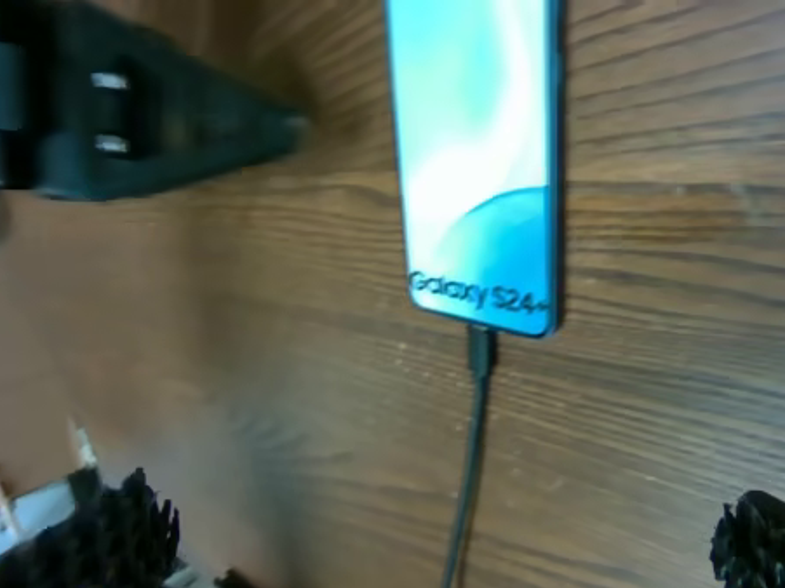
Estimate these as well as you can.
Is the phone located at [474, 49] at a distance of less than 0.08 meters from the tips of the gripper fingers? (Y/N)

N

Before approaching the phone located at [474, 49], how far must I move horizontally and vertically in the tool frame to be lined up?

right: 0.004 meters / up: 0.072 meters

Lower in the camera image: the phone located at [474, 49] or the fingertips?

the fingertips

